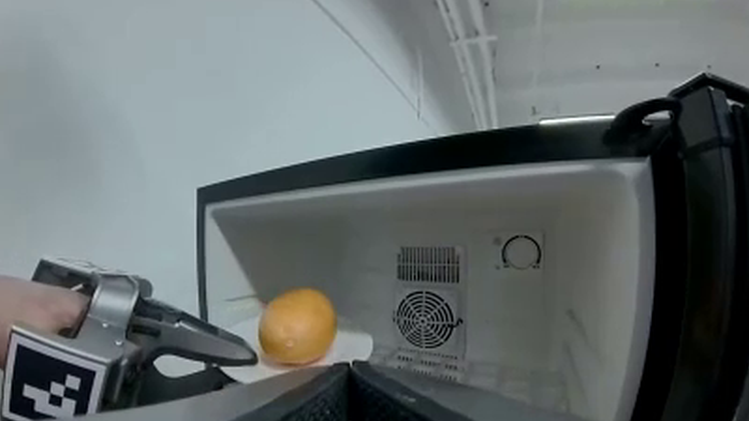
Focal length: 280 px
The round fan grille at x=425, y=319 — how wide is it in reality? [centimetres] Maybe 8 centimetres.
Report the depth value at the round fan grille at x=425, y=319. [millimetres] About 350 millimetres from the camera.
